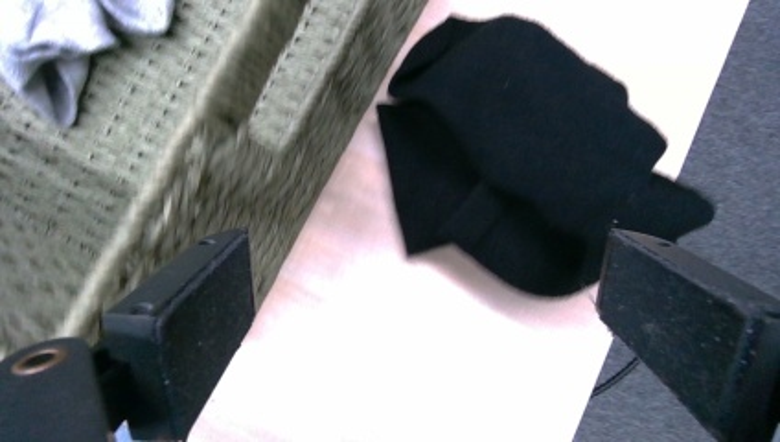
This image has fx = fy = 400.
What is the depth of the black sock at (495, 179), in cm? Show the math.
True size ≈ 13.7 cm
Opposite edges: (406, 244), (625, 87)
Apparent size = √((625 - 406)² + (244 - 87)²) = 269 px
Distance from the camera = focal length × true size / apparent size = 400 × 13.7 / 269 = 20.4 cm
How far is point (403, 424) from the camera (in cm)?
20.0
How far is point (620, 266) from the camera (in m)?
0.088
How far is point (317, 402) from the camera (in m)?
0.206
